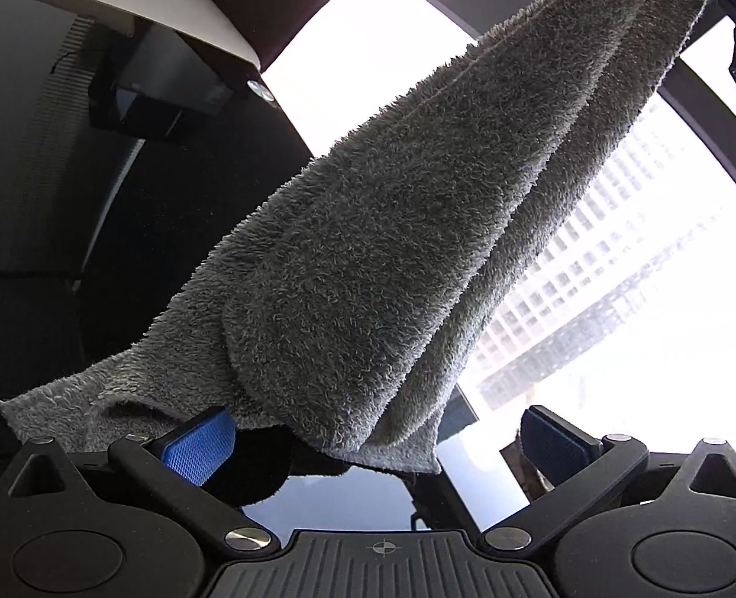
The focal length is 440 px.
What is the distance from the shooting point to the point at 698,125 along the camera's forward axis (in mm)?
914

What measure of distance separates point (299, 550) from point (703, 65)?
4.768ft

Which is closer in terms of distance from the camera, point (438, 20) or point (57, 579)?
point (57, 579)

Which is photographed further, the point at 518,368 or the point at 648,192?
the point at 518,368

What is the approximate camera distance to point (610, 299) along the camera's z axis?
103.1cm

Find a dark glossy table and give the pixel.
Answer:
(329, 500)

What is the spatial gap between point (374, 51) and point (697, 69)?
1.028 m

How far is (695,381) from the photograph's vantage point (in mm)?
888

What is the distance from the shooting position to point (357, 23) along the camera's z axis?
1350 millimetres

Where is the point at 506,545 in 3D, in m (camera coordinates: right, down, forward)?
(0.021, 0.038, 0.059)

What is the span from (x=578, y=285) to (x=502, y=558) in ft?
3.803

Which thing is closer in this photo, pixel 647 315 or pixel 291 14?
pixel 291 14

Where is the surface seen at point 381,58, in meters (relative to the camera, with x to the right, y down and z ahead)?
(0.038, -0.786, 1.305)

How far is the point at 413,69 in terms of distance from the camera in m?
1.242

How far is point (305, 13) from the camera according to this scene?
71.8 cm

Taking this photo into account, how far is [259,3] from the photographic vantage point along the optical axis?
786mm

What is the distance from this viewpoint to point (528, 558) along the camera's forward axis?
5.8 cm

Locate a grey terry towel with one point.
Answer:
[400,222]

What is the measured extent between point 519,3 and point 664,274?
85.1cm
